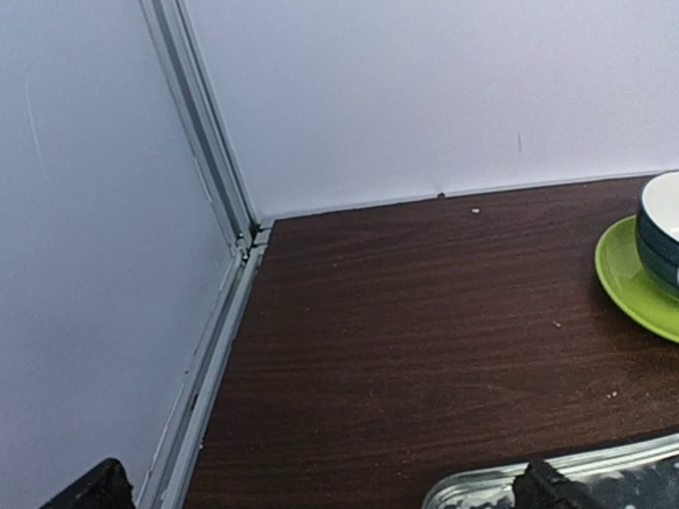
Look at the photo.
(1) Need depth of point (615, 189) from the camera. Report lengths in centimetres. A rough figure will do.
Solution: 41 centimetres
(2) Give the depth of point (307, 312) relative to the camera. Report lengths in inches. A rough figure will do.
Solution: 14 inches
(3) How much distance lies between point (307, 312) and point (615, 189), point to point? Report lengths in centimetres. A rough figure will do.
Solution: 33 centimetres
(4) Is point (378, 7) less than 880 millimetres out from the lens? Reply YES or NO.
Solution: YES
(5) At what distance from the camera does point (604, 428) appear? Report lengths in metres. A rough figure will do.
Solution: 0.22 metres
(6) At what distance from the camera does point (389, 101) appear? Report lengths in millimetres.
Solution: 437 millimetres
